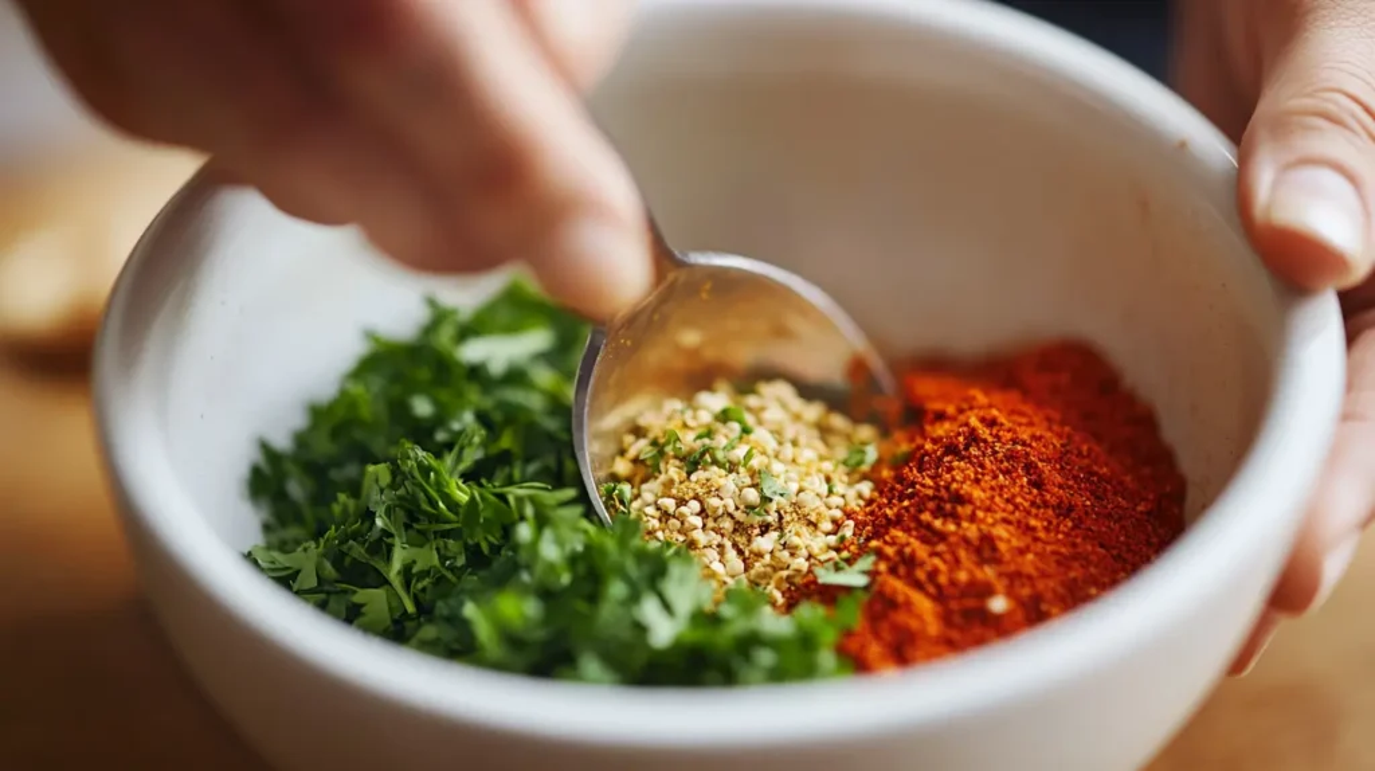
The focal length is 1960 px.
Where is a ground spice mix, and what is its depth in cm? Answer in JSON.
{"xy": [1006, 505], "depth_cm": 26.1}
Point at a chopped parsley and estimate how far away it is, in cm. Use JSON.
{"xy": [504, 520], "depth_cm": 26.7}
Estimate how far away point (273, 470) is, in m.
0.289
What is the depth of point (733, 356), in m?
0.309
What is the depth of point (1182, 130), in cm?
28.0
